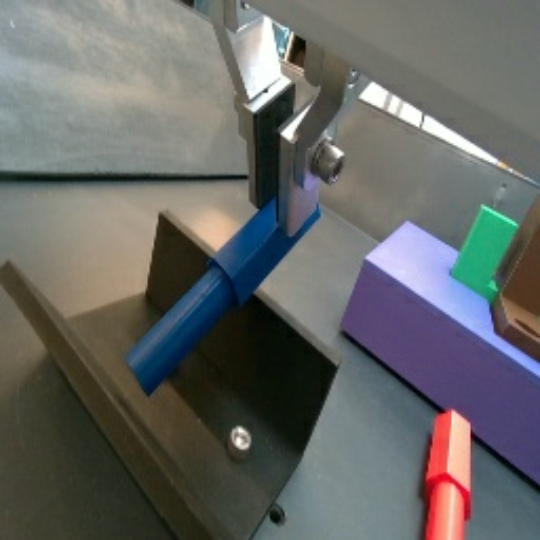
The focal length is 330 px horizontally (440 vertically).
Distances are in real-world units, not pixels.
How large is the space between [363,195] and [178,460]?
0.480m

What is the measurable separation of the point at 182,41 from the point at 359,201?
0.327 meters

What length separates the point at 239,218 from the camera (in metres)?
0.385

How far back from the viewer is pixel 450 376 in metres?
0.234

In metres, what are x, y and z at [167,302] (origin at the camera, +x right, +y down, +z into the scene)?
(-0.057, 0.015, 0.196)

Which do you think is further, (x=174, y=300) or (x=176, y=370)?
(x=174, y=300)

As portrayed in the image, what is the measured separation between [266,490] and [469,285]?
26.0 centimetres

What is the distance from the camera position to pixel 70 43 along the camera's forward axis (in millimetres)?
318

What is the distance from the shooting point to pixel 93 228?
0.825 ft

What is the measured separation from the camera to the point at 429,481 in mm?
172

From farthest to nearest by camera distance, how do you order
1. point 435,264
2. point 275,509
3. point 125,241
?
point 435,264
point 125,241
point 275,509

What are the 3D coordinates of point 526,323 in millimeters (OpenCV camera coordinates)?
(199, 31, 247)

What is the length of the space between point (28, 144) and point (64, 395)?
0.200m

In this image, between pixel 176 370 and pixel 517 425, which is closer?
pixel 176 370

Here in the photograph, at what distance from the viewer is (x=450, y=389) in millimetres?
235

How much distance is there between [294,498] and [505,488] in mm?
154

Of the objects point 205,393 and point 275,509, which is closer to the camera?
point 275,509

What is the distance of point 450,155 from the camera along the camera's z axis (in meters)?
0.493

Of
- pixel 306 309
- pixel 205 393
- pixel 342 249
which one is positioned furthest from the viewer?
pixel 342 249

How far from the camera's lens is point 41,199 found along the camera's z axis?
254 mm

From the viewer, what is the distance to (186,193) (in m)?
0.379

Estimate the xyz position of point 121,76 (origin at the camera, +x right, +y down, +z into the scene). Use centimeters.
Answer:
(-15.7, -15.9, 35.9)

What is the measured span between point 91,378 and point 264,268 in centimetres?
7.6
